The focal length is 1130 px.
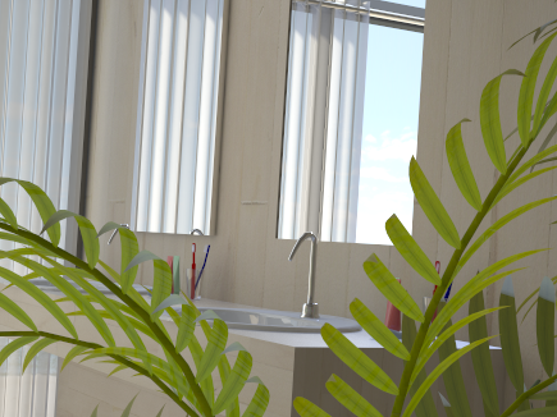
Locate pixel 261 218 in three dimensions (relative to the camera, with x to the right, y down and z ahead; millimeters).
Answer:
(-50, 29, 3391)

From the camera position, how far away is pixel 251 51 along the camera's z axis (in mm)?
3517

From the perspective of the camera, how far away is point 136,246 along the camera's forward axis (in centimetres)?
76

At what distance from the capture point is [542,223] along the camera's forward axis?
2.37m

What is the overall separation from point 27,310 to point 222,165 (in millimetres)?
771

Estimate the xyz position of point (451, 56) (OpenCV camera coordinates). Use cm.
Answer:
(40, -35, 267)

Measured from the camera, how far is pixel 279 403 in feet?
7.21

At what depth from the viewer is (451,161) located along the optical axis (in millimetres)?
703

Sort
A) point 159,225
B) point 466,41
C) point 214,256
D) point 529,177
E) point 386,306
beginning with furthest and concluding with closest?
point 159,225 > point 214,256 > point 386,306 > point 466,41 > point 529,177

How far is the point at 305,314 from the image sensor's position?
2833 mm

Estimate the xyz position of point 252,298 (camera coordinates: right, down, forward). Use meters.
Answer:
(-0.08, 0.27, 3.40)

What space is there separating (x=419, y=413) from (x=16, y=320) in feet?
9.51

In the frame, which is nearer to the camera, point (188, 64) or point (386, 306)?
point (386, 306)

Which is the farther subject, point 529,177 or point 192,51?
point 192,51

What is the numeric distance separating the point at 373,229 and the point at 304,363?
79 cm

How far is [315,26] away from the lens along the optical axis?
3.21 meters

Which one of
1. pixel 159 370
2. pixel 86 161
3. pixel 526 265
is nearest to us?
pixel 159 370

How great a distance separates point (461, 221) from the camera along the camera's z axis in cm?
259

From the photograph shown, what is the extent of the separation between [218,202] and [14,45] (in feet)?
4.33

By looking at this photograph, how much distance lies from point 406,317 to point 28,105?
12.0 feet

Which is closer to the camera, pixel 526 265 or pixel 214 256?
pixel 526 265

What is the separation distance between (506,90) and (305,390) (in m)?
0.82

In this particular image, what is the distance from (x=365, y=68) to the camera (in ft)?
9.77
